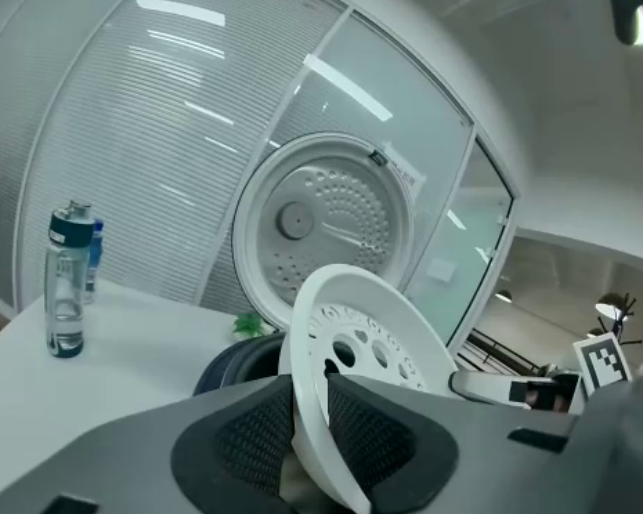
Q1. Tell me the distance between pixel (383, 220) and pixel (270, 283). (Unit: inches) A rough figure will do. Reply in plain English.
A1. Best guess: 8 inches.

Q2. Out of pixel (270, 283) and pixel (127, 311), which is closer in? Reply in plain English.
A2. That would be pixel (270, 283).

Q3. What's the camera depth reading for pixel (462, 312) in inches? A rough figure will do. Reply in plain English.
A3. I'd estimate 67 inches.

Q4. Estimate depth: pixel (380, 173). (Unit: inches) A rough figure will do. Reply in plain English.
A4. About 11 inches from the camera.

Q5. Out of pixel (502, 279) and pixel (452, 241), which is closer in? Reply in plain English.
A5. Pixel (452, 241) is the nearer one.

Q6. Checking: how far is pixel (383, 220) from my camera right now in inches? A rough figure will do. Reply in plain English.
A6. 12 inches or so.

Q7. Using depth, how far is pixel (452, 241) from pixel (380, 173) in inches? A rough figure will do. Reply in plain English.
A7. They're about 58 inches apart.

